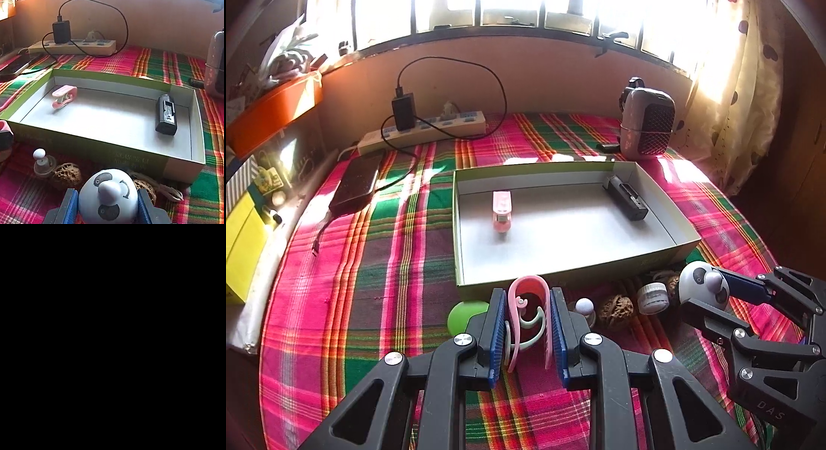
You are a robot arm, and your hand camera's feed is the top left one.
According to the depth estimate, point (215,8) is 16 in from the camera.
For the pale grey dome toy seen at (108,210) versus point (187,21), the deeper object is point (187,21).
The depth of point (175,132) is 9 in.
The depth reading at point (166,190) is 6 in.
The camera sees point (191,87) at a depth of 14 in.
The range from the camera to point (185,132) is 9 in.
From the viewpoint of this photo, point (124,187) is 4 in away.
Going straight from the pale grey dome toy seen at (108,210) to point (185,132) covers 7 in.
